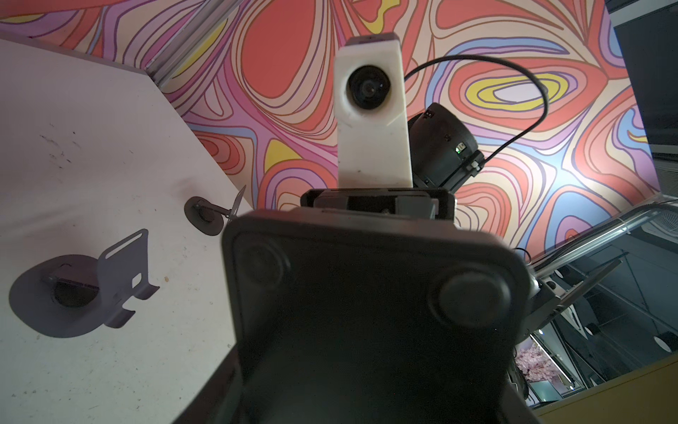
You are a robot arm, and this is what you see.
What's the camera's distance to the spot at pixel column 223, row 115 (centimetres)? That's 64.7 centimetres.
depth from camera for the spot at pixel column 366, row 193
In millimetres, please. That's 150 millimetres.
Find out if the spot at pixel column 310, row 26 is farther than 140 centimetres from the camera No
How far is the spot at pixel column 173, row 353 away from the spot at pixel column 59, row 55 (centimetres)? Somewhere around 49.6 centimetres.
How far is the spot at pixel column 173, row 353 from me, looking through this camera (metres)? Around 0.306 metres.
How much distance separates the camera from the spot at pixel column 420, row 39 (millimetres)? Close to 566 millimetres.
